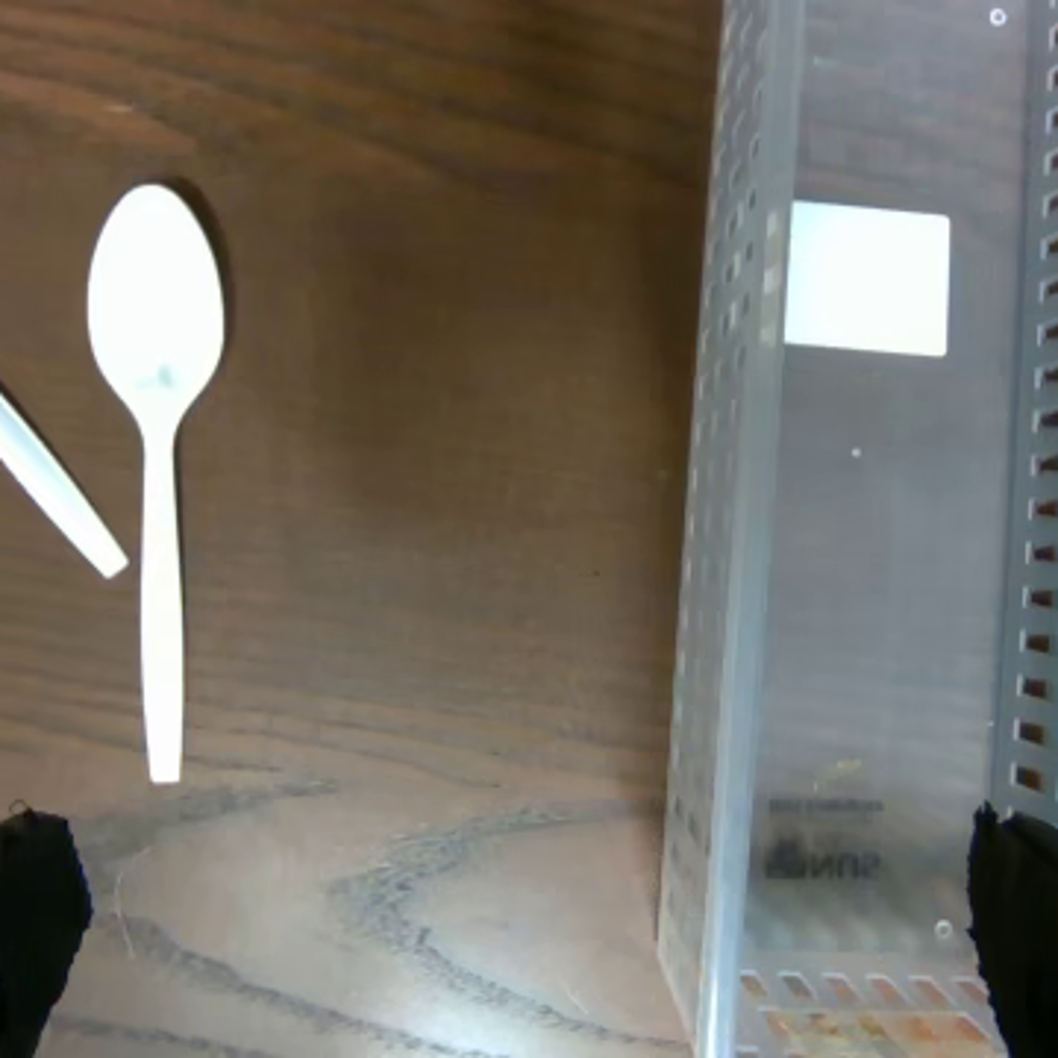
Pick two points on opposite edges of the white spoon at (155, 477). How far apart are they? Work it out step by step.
Real span ≈ 17.3 cm
Opposite edges: (155, 186), (155, 780)
Span in pixels = 780 − 186 = 594 px
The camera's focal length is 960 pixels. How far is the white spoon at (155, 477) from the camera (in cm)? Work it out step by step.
Distance from the camera = focal length × real span ÷ span in pixels = 960 × 17.3 ÷ 594 = 28.0 cm
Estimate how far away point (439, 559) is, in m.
0.287
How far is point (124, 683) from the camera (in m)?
0.277
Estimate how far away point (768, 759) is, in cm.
29.6
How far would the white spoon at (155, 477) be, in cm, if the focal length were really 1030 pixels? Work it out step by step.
Distance from the camera = focal length × real span ÷ span in pixels = 1030 × 17.3 ÷ 594 = 30.0 cm
